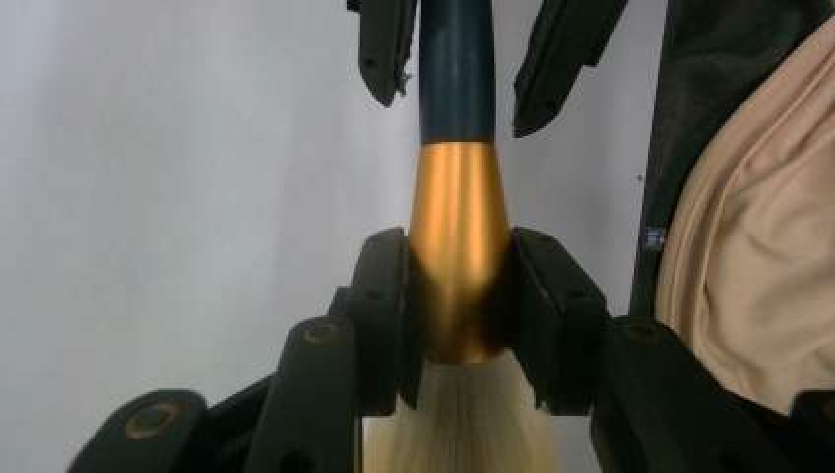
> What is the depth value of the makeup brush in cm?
7.7 centimeters.
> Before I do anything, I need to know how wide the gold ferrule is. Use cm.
1.9 centimeters.
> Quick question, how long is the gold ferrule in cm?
4.2 centimeters.
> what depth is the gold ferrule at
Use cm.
8.1 centimeters.
